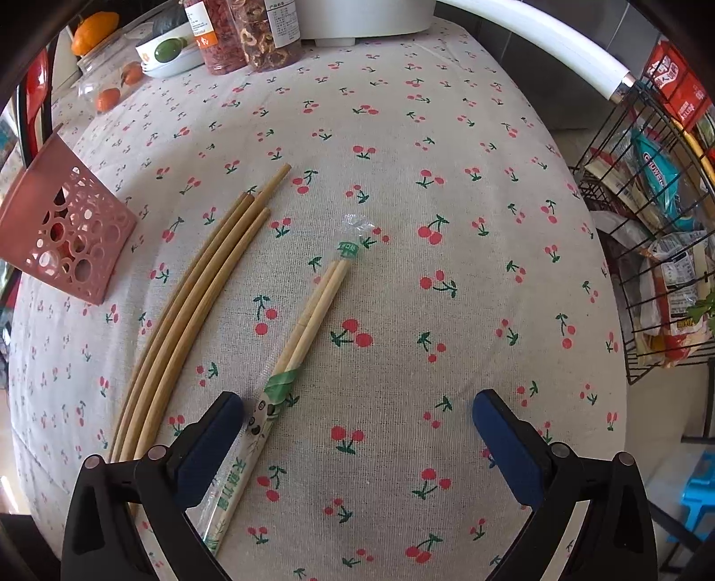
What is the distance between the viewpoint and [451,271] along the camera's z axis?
0.406ft

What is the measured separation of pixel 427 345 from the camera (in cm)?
11.6

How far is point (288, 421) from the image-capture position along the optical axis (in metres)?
0.108

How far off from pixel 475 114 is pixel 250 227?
0.182m

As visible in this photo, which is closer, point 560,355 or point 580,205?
point 560,355

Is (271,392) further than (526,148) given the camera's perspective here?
No

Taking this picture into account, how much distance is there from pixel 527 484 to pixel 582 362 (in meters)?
0.085

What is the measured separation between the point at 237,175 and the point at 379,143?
0.088 m

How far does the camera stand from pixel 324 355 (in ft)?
0.377

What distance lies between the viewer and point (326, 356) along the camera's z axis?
0.115 meters

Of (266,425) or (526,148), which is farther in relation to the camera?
(526,148)

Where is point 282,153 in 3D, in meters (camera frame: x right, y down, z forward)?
(-0.048, -0.099, 0.143)

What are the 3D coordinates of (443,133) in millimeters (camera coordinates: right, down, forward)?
(55, -120, 147)

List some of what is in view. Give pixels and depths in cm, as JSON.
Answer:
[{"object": "bare wooden chopsticks", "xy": [192, 304], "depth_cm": 11.7}, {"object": "wrapped chopsticks", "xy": [309, 322], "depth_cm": 11.8}]

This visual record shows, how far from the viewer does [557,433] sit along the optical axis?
0.100m

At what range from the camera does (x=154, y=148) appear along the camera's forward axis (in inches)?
5.95

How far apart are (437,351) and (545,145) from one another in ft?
0.620

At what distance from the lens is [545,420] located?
0.103 m
